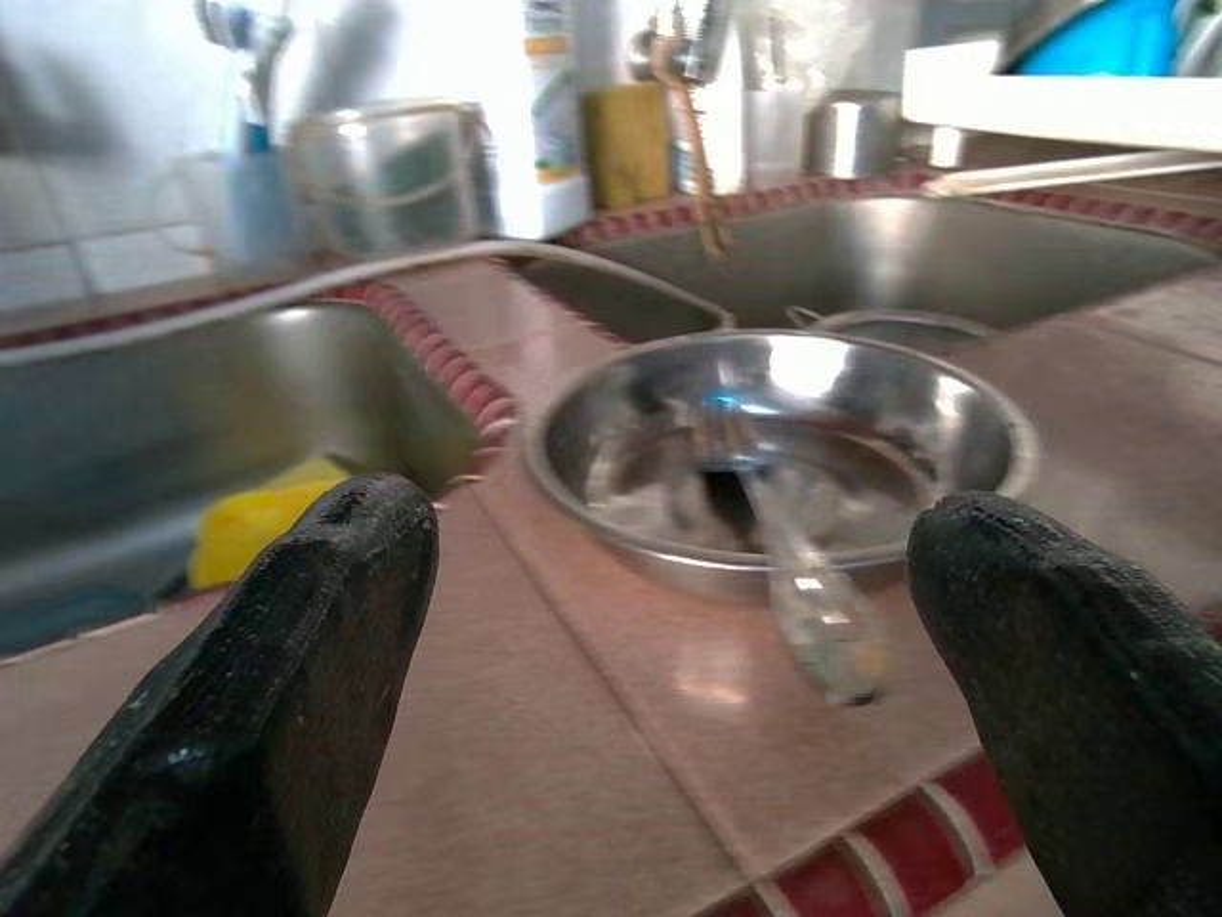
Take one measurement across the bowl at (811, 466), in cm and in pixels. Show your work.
True size: about 13.3 cm
Endpoints: (529, 466), (1033, 466)
Size in the image = 1033 - 529 = 504 px
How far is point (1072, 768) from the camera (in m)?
0.070
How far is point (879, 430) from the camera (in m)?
0.263
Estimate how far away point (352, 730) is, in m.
0.075
